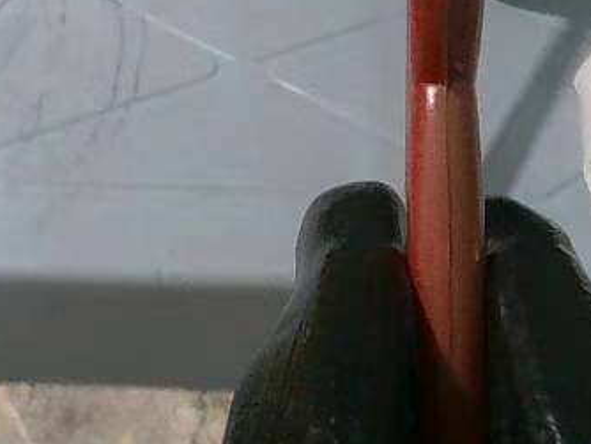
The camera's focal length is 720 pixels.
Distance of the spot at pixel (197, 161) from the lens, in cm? Depth: 23.0 centimetres.
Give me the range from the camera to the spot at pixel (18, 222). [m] Roughly 0.212 metres from the viewpoint.
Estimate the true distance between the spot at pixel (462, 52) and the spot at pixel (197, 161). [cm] It comes to 15.8 centimetres.
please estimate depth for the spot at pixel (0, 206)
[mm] 216 millimetres or so.
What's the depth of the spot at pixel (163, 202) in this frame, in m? Roughly 0.216 metres from the viewpoint.
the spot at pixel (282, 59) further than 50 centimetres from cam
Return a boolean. False
